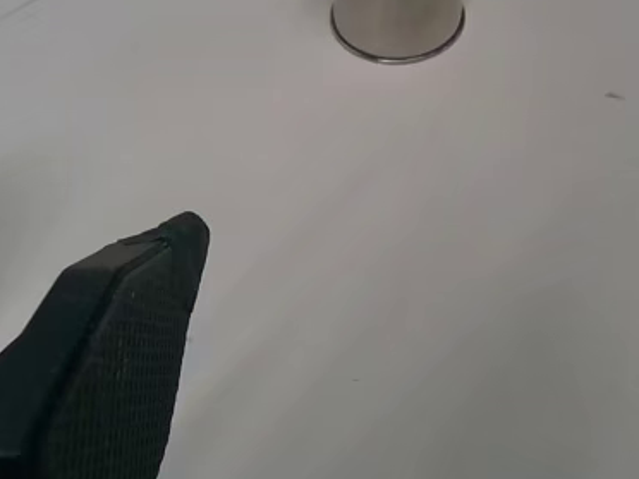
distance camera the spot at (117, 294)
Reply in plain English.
Approximately 7.5 cm.
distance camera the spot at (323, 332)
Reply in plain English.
21.7 cm or so.
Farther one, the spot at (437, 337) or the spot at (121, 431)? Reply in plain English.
The spot at (437, 337) is further.
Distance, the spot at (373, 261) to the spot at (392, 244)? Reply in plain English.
It comes to 0.9 cm.
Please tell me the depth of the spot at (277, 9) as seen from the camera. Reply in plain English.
Its depth is about 30.0 cm.
